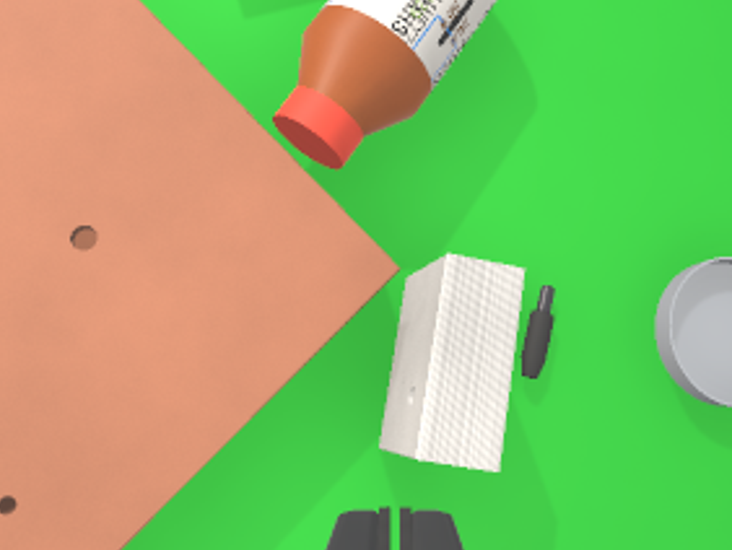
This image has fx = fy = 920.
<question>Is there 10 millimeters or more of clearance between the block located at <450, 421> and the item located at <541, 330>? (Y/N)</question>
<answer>Y</answer>
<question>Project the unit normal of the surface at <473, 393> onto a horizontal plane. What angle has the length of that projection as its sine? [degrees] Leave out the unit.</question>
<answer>0</answer>
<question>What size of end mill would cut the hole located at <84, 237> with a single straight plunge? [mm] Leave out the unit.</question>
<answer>8</answer>
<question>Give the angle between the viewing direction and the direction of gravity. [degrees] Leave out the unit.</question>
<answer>12</answer>
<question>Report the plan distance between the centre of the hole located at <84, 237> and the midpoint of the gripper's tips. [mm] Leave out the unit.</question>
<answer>85</answer>
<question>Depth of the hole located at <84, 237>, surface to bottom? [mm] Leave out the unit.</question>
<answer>8</answer>
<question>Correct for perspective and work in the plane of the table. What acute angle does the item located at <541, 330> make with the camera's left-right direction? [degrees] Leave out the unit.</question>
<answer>75</answer>
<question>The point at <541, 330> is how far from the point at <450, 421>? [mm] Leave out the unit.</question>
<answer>78</answer>
